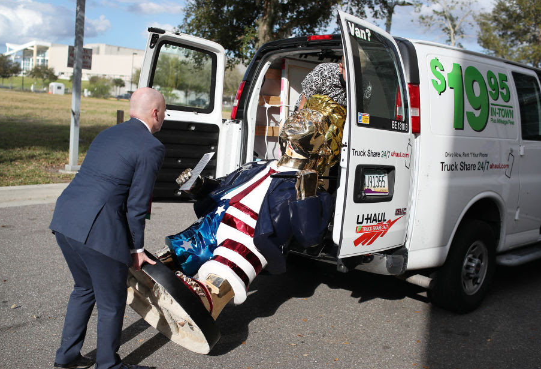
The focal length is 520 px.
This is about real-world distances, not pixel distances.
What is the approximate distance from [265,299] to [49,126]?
17418 millimetres

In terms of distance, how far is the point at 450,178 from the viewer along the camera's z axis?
3923mm

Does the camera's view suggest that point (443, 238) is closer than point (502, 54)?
Yes

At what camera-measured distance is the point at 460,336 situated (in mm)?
4028

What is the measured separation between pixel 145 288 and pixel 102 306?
1.28 ft

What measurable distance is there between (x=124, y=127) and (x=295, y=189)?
4.11ft

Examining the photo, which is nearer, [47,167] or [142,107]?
[142,107]

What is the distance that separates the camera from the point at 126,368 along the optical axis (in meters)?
3.09

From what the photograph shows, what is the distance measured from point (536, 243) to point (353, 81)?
10.6ft

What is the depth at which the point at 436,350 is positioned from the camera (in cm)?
377

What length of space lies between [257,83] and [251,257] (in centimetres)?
215

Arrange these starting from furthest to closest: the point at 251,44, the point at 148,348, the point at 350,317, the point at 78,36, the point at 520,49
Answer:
the point at 520,49, the point at 251,44, the point at 78,36, the point at 350,317, the point at 148,348

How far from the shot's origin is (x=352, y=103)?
10.8 ft

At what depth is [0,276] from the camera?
4630 millimetres

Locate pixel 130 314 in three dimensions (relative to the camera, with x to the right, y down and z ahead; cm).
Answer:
(-111, 102, 411)

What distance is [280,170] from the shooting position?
3.84 metres

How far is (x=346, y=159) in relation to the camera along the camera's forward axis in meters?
3.29

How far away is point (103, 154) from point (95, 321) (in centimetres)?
165

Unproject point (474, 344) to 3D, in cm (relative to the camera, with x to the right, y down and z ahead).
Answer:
(154, 121, 390)

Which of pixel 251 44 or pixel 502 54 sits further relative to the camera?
pixel 502 54

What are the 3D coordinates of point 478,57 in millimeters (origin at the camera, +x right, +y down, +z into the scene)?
(1729, -1051, 4289)

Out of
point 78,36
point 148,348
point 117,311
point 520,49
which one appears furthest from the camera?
point 520,49

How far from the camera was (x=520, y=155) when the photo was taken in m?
4.65
